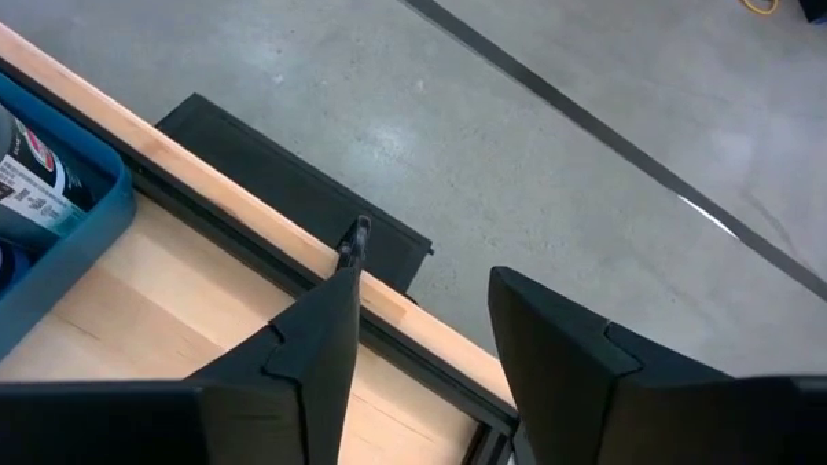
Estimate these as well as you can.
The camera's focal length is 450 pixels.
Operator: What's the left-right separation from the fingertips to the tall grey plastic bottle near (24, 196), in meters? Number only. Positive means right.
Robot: -0.177
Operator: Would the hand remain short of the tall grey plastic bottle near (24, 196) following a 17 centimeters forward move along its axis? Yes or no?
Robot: no
